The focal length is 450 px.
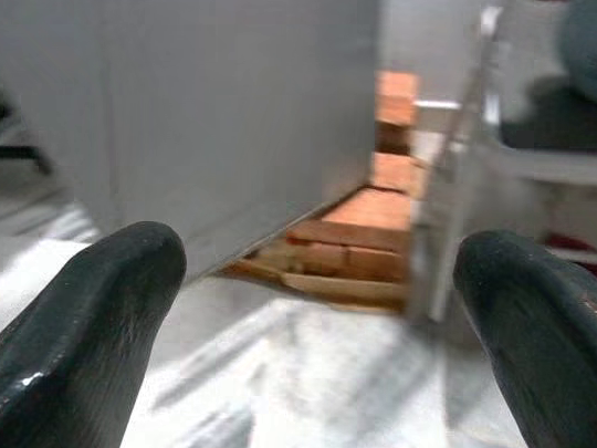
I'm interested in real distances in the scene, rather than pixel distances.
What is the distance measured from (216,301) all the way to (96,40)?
61.9 cm

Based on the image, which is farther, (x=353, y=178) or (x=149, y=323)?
(x=353, y=178)

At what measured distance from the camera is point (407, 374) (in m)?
0.805

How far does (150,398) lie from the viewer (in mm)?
811

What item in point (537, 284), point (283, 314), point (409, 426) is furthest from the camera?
point (283, 314)

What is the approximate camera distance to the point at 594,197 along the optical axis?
100.4 cm

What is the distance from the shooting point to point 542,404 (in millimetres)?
73

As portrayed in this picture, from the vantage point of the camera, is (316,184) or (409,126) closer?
(316,184)

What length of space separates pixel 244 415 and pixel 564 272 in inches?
31.11

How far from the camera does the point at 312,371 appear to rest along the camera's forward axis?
2.695ft

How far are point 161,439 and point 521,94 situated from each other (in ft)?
2.601

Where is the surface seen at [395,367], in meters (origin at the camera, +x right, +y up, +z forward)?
(0.173, -0.259, 0.814)

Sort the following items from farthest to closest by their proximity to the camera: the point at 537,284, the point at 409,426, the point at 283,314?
the point at 283,314, the point at 409,426, the point at 537,284

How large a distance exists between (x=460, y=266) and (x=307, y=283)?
79.9 cm

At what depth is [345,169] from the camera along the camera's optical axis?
2.633 feet

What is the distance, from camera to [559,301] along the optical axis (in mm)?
69

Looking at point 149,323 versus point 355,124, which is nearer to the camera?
point 149,323

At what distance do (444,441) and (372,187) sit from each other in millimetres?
447

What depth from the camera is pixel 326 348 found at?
2.774 ft

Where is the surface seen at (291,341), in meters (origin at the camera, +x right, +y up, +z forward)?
(-0.015, -0.224, 0.860)

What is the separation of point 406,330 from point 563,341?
0.829 m

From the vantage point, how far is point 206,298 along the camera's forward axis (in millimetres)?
934

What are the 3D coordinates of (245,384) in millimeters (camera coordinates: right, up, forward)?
(-96, -291, 814)
